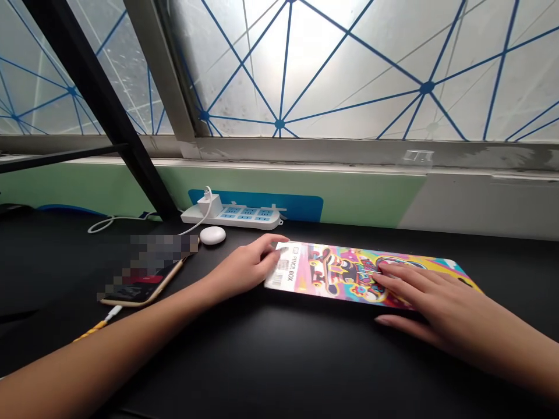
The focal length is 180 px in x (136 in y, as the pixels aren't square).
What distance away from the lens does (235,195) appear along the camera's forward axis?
46.7 cm

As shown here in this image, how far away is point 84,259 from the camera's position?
3.446 feet

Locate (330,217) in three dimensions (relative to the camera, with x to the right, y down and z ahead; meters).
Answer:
(0.128, 0.028, 0.461)

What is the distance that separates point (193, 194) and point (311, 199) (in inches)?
12.05

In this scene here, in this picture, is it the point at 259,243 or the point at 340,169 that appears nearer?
the point at 259,243

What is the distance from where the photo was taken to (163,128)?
19.16 inches

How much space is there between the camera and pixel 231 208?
473 mm

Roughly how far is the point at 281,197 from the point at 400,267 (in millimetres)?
293

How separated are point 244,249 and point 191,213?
258 millimetres

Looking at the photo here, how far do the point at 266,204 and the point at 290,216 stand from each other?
7.5 centimetres

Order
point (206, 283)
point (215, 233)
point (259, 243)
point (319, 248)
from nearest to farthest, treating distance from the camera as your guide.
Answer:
point (206, 283)
point (259, 243)
point (319, 248)
point (215, 233)

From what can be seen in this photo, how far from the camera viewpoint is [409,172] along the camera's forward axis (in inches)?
14.37

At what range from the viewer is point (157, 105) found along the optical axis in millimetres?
447

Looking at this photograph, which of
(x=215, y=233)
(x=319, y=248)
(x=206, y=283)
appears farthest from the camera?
(x=215, y=233)

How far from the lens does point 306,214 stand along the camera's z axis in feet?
1.533

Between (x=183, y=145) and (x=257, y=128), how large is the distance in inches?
7.52

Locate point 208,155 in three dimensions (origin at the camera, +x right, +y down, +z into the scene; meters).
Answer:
(-0.180, -0.183, 0.467)

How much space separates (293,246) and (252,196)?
207 mm

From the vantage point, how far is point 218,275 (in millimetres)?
230

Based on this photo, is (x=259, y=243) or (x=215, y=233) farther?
(x=215, y=233)

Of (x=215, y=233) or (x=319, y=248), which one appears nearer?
(x=319, y=248)

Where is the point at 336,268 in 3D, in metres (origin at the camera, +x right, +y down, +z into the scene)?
(0.087, 0.120, 0.284)

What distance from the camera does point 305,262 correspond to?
0.962 feet
